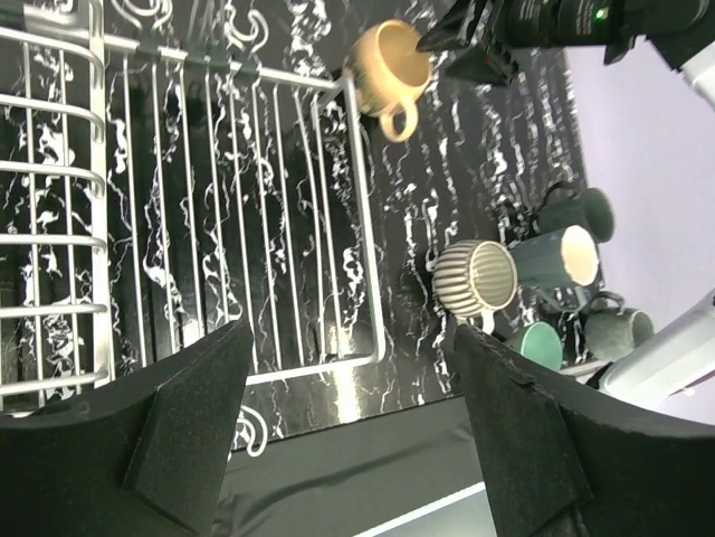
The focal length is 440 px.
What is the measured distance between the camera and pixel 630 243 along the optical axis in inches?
32.78

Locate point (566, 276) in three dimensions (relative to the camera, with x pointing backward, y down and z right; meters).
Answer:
(-0.588, 0.006, 0.282)

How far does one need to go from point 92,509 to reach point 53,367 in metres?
0.368

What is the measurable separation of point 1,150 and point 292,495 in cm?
41.5

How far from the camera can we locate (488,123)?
71.6cm

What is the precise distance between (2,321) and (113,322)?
7.8 centimetres

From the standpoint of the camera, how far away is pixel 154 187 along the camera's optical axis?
1.392 feet

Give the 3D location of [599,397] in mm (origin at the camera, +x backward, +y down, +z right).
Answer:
(-82, 24, 46)

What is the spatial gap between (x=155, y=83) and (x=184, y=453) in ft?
1.471

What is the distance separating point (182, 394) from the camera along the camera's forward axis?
90 millimetres

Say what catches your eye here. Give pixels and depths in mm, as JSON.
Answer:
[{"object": "rack", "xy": [370, 257], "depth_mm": 432}, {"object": "peach-tan cup", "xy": [385, 62], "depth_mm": 540}]

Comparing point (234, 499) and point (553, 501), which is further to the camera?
point (234, 499)

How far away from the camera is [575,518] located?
0.238 ft

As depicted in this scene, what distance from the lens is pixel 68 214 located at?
1.233ft

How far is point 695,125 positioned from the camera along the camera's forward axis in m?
0.740

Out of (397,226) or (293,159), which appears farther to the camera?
(397,226)

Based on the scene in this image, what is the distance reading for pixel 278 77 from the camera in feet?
1.432

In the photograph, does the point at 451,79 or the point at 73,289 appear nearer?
the point at 73,289
